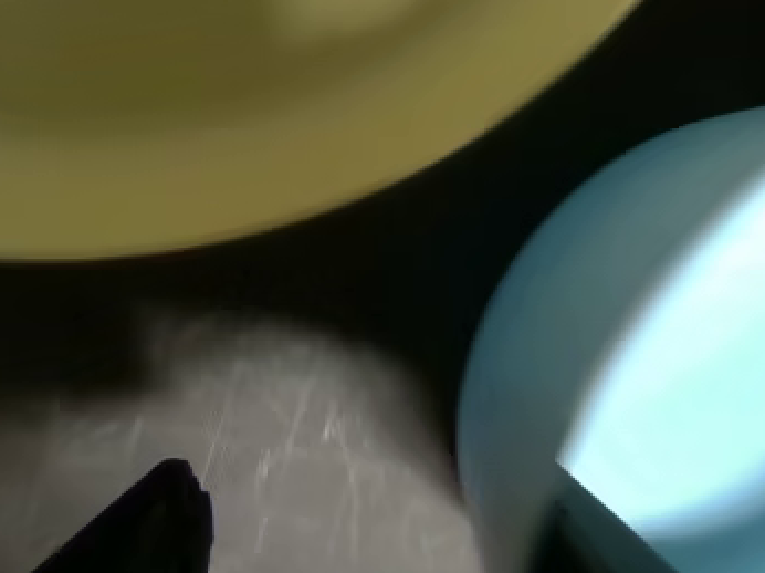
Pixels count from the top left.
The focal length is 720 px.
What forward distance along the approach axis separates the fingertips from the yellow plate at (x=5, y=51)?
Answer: Approximately 0.9 inches.
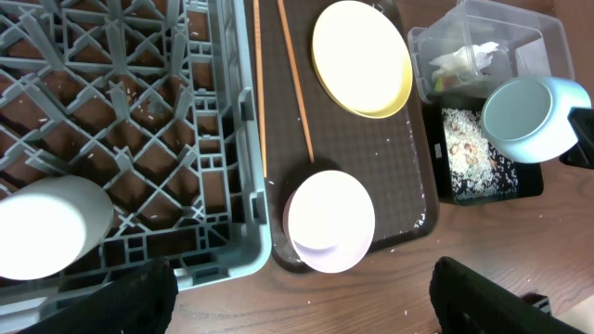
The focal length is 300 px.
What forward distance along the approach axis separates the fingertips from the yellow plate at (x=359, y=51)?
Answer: Approximately 16.9 inches.
